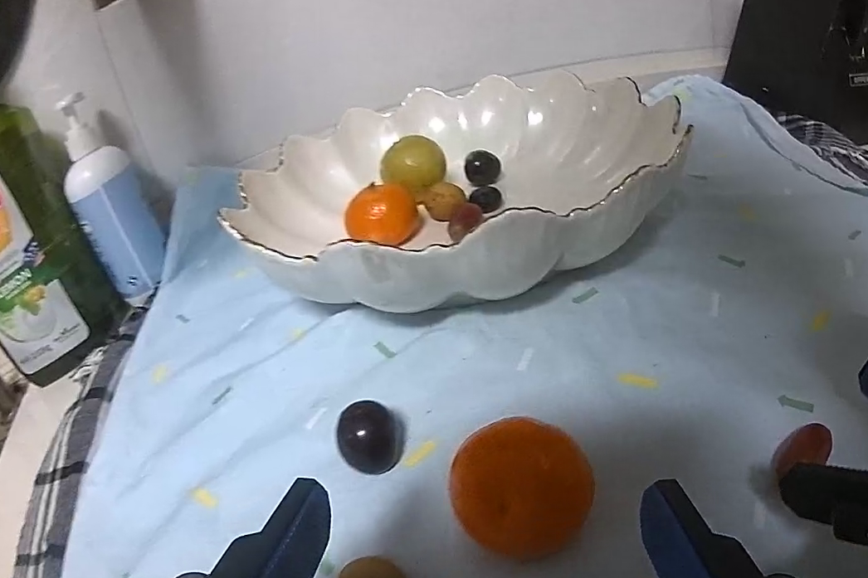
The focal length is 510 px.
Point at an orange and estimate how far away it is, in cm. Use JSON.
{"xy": [520, 487], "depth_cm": 14.1}
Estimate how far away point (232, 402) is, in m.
0.233
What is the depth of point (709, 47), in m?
0.464
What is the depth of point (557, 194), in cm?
32.5
